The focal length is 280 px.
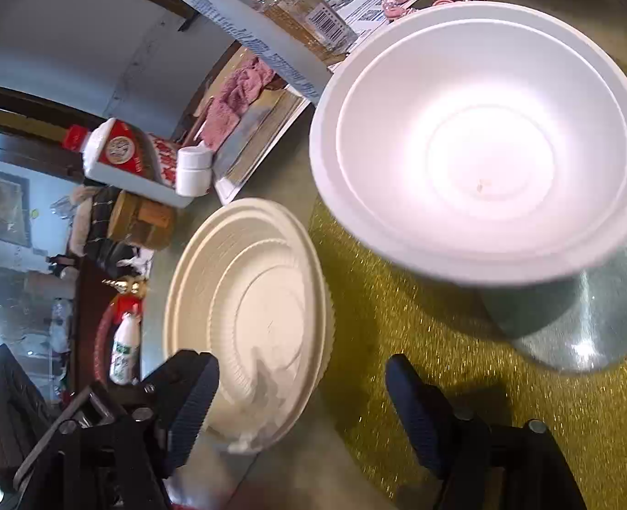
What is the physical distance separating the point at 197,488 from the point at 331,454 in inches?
8.77

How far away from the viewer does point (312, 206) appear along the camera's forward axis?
0.208 m

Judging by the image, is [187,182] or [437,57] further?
[187,182]

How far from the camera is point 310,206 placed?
0.211 metres

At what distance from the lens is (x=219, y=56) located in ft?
3.710

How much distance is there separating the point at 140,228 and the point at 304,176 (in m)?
0.220

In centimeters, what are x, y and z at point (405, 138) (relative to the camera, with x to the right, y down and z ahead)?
(4.6, -5.8, 12.7)

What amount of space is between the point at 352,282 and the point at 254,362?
8.7 cm

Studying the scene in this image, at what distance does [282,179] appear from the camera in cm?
24.5

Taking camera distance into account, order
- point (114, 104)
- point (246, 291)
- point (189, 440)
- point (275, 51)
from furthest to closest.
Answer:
point (114, 104) > point (246, 291) > point (275, 51) > point (189, 440)

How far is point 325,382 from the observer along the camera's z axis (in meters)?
0.155

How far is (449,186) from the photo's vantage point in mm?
125

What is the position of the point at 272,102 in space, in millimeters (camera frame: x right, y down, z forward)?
(-37, -149, 245)

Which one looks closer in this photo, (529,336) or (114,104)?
(529,336)

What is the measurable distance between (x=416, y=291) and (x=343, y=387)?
6.7cm

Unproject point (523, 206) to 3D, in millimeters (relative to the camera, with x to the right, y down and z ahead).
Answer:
(98, -25, 105)

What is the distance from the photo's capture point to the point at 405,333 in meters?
0.135

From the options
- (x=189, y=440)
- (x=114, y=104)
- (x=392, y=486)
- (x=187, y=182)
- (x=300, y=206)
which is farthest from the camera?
(x=114, y=104)

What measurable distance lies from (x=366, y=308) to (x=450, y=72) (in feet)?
0.457

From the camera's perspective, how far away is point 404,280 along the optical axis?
142 mm

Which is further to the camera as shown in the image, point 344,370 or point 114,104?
point 114,104

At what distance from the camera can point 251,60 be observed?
28.1 centimetres

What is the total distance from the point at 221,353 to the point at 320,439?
98 millimetres
